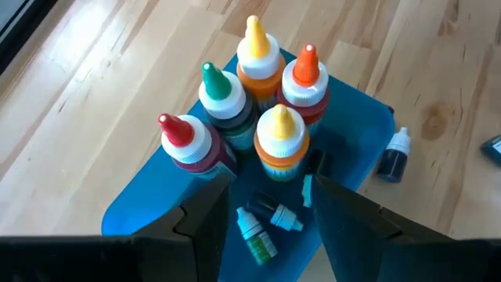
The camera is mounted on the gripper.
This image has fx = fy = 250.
1. how far is the dark food coloring bottle at [392, 164] in front of gripper along the direction its pointing
In cm, please. Digits only.
9.1
2. Distance the end effector must still advance to draw level with the white cap at [399, 144] (cm)? Digits only.
9.9
3. left or right of the jaws: the dark food coloring bottle at [392, 164]
right
4. Does reaching the white cap at [399, 144] mean moving the hand left or right?
right
